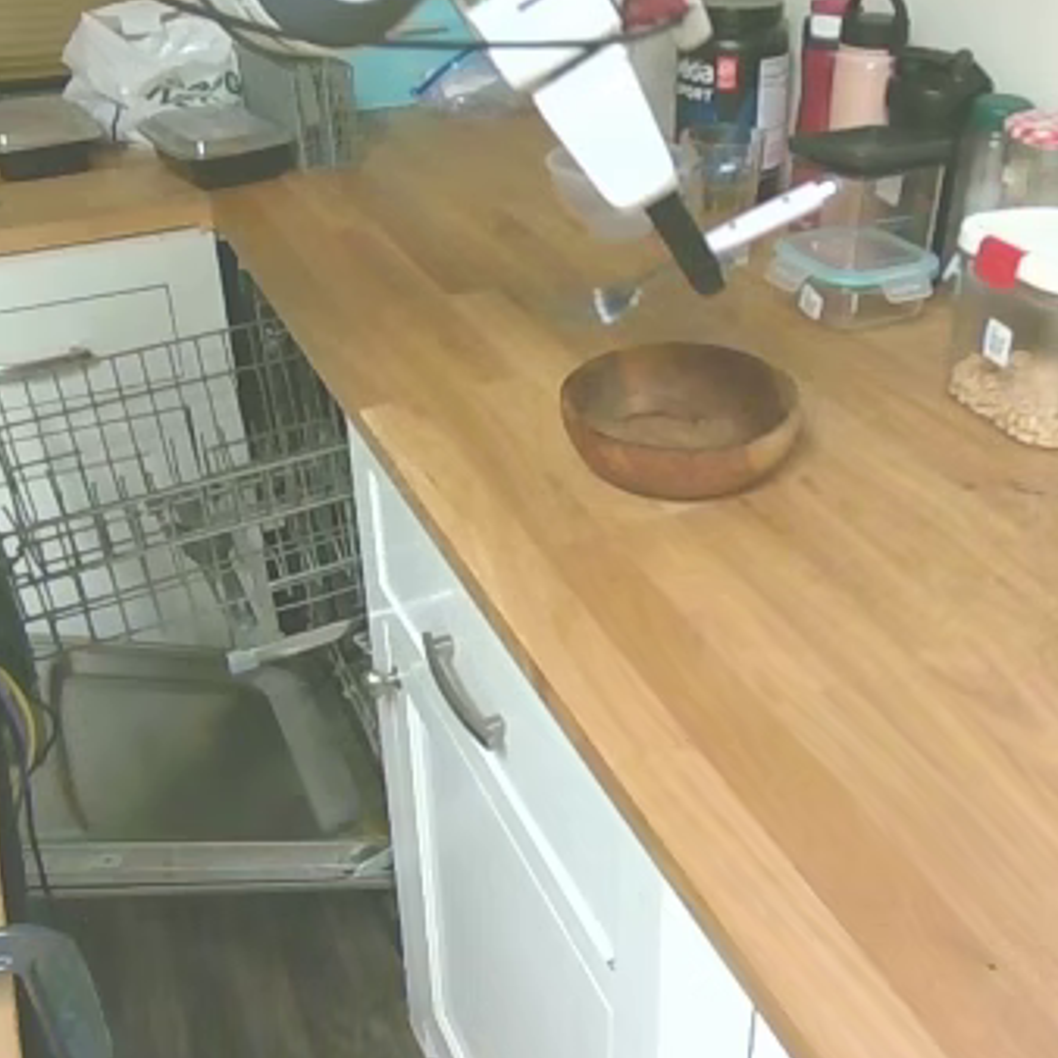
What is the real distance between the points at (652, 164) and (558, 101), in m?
0.056
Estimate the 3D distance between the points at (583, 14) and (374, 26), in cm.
10.1
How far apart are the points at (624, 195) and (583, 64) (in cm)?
6.7
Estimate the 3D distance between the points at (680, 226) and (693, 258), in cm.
2.4
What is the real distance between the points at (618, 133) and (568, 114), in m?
0.026
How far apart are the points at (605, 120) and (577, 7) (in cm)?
5.4
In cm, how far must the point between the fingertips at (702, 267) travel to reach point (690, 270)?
1.3
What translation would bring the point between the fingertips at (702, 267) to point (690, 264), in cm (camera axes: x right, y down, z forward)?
-0.9, 0.0, -1.2
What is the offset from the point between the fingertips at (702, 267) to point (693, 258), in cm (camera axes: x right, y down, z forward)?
-0.7, -0.4, -1.5
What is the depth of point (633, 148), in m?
0.608
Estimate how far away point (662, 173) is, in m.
0.617
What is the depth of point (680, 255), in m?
0.734
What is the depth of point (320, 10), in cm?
57.3
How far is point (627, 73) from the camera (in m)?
0.595
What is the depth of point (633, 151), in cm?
60.9
